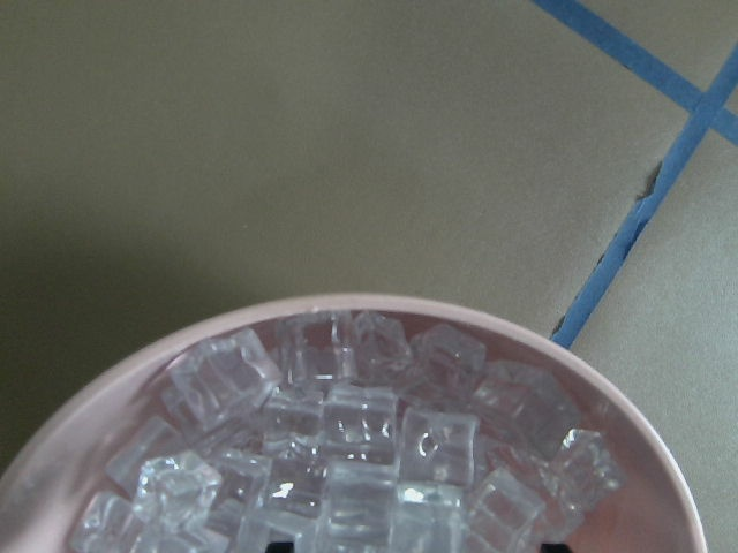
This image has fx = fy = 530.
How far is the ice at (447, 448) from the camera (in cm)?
17.7
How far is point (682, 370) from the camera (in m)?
0.245
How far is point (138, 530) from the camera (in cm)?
17.0
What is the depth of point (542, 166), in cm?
22.4
